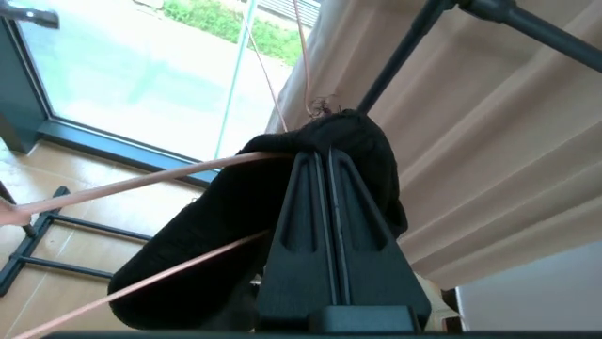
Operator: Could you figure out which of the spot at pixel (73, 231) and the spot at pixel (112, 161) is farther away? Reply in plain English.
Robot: Of the two, the spot at pixel (73, 231) and the spot at pixel (112, 161), the farther is the spot at pixel (112, 161).
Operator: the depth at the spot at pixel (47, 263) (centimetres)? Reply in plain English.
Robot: The spot at pixel (47, 263) has a depth from the camera of 95.7 cm.
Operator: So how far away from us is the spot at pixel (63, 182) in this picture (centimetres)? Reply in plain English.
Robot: The spot at pixel (63, 182) has a depth from the camera of 110.2 cm.
